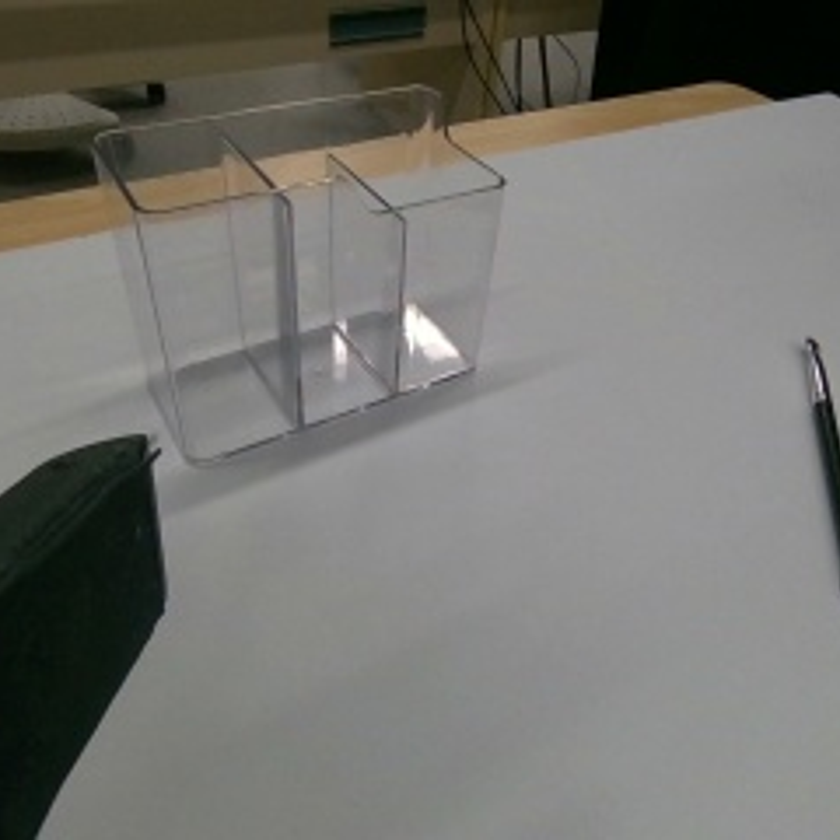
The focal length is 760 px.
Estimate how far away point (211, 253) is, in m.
0.225
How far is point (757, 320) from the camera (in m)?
0.372
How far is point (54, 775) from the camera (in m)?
0.071
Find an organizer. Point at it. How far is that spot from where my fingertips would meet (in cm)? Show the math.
Where the fingertips would meet: at (489, 469), depth ~ 11.4 cm
Organizer: at (306, 211), depth ~ 23.2 cm
Forward = object depth - fingertip depth = 23.2 - 11.4 = 11.8 cm
Right of the fingertips ~ -4.6 cm
Down from the fingertips ~ -7.1 cm
Distance = sqrt(forward**2 + right**2 + down**2) = sqrt(11.8**2 + (-4.6)**2 + (-7.1)**2) = 14.5 cm
